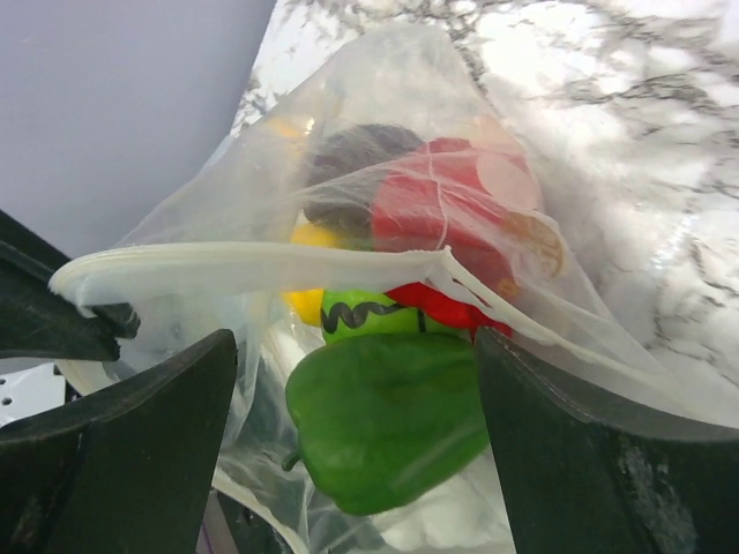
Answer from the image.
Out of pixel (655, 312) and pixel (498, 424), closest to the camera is pixel (498, 424).
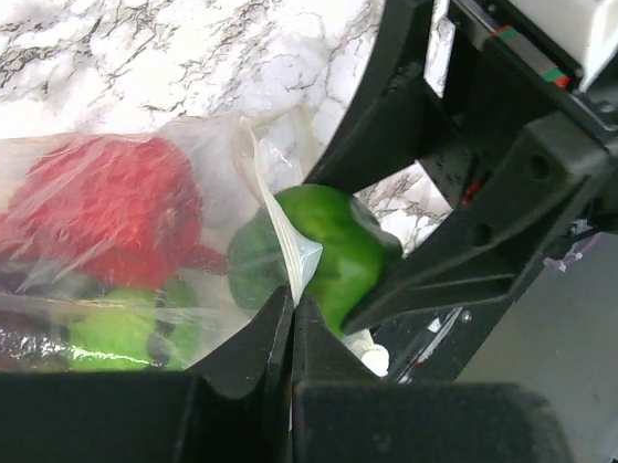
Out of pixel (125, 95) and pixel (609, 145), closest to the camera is pixel (609, 145).
